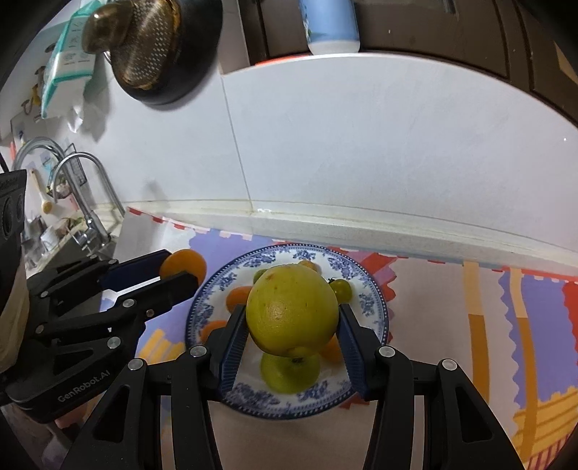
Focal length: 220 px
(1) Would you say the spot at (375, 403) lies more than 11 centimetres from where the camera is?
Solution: yes
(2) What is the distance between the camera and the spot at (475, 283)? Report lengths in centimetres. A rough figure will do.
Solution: 21 centimetres
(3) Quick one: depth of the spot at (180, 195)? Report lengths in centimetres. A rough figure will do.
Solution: 36 centimetres
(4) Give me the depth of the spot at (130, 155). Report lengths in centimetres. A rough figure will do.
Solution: 34 centimetres
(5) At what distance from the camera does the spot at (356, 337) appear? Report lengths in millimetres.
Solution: 83 millimetres
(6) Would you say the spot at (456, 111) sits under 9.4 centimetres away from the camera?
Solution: no
